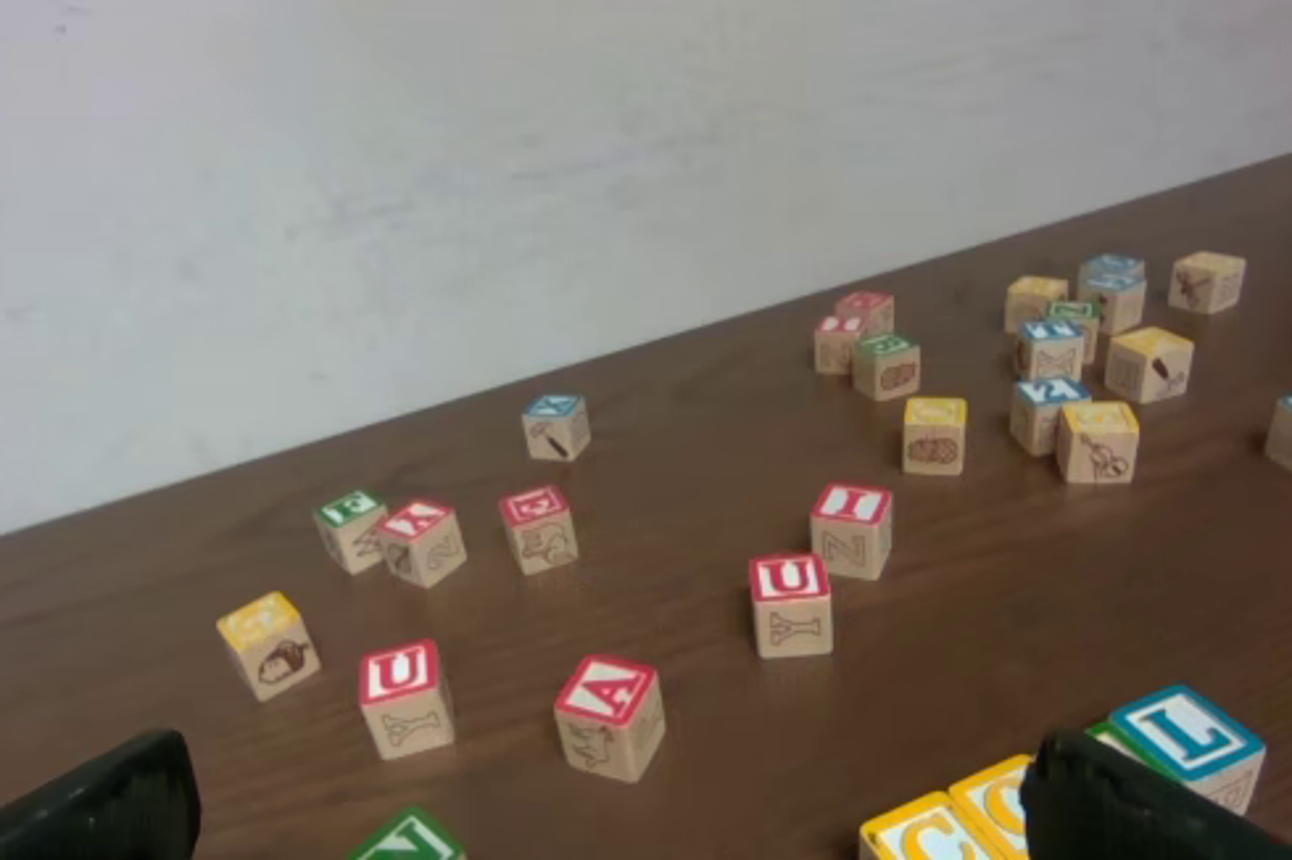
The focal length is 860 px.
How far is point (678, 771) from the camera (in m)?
0.307
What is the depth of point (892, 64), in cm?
62.0
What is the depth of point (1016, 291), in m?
0.565
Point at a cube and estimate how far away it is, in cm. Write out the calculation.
Position in the image: (610, 708)
Endpoints: (596, 774), (624, 661)
Apparent span = sqrt((624 - 596)^2 + (774 - 661)^2) = 116 px
Physical span ≈ 4.1 cm
Distance = focal length * physical span / apparent span = 860 * 4.1 / 116 = 30.4 cm
